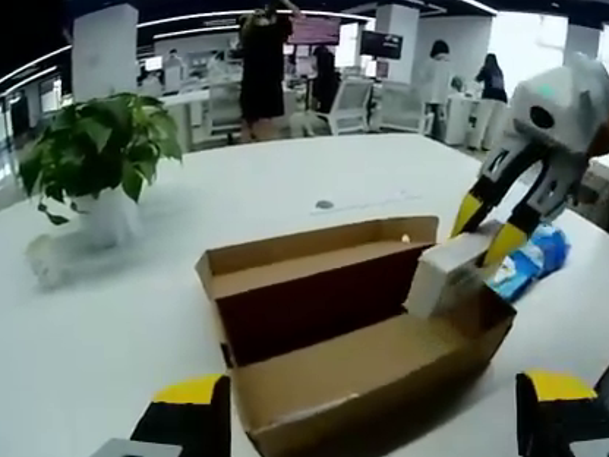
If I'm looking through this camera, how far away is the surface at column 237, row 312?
0.32 meters

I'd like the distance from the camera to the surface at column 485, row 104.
3.94 meters

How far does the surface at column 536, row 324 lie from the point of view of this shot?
0.34 meters

